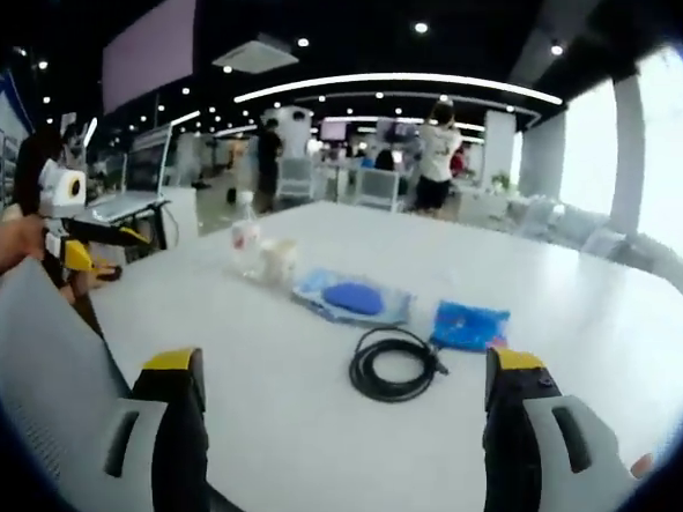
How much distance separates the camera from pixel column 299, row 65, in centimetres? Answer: 325.1 centimetres.
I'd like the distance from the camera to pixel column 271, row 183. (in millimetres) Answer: 3616 millimetres.
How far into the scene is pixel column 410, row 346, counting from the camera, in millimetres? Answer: 320 millimetres.
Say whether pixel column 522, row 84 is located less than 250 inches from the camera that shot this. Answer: Yes.
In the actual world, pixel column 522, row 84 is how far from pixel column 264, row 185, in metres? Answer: 4.918 metres.
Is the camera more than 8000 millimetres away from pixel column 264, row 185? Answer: No.
